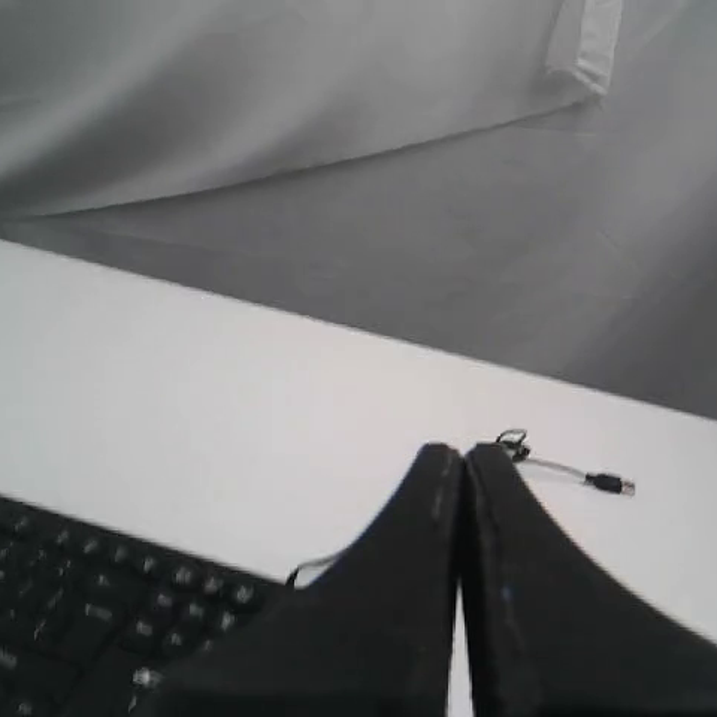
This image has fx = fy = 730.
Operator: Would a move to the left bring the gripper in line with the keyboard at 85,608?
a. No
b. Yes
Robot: b.
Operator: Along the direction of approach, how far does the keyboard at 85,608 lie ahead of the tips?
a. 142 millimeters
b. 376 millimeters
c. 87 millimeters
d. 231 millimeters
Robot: d.
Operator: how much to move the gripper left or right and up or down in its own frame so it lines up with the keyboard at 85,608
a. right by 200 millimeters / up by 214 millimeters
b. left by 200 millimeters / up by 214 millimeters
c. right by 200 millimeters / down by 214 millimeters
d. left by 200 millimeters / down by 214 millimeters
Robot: d.
